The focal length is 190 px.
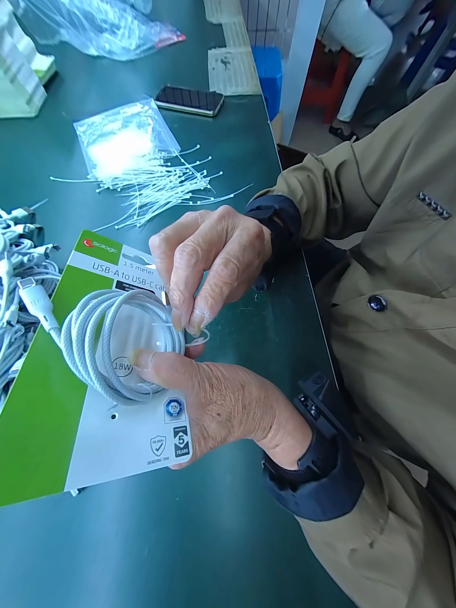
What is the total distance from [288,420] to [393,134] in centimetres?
33.1

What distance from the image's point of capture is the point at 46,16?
1.583ft

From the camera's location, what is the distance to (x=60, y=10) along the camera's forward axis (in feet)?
1.539

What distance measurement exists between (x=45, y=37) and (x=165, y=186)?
0.548 meters

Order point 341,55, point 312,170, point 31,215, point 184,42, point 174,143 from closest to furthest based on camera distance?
point 312,170 < point 31,215 < point 174,143 < point 184,42 < point 341,55

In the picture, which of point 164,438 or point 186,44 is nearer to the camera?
point 164,438

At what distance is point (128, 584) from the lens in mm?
310

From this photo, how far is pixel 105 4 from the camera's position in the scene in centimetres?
51.2

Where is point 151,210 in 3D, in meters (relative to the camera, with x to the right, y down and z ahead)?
(-0.147, -0.180, 0.374)

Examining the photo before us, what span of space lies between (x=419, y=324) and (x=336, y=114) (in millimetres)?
1893

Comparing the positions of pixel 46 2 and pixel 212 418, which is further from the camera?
pixel 46 2

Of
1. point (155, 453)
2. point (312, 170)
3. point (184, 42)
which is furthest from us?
point (184, 42)

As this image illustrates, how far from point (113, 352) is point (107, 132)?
1.798 feet

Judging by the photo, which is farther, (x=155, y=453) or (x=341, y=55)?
(x=341, y=55)

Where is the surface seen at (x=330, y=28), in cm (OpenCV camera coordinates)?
(55.3, -147.9, 104.2)

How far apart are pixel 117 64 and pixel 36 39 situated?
0.179 m

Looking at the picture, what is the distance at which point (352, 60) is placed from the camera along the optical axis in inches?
43.98

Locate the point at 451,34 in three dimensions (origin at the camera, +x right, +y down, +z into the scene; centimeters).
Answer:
(126.1, -152.1, 109.4)

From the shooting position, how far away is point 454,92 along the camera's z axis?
171mm

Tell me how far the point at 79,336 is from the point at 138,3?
1062 millimetres

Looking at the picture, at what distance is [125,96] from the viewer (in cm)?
66.2

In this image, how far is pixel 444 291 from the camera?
18.8 cm

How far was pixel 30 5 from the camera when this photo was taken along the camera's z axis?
1.520ft
